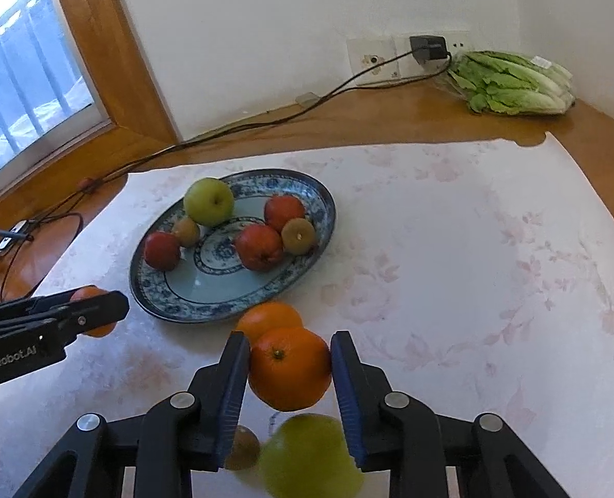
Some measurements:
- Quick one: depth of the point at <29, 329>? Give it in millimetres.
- Close to 93 mm.
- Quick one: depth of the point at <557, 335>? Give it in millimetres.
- Close to 137 mm.
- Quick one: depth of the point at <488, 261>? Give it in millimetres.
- Close to 189 mm.
